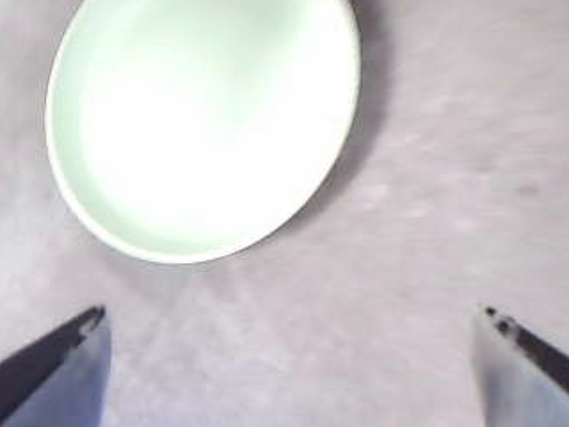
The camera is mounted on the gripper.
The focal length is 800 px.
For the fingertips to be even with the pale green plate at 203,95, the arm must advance 36cm.
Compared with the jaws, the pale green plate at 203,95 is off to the left.
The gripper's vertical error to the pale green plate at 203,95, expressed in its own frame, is 6cm down.
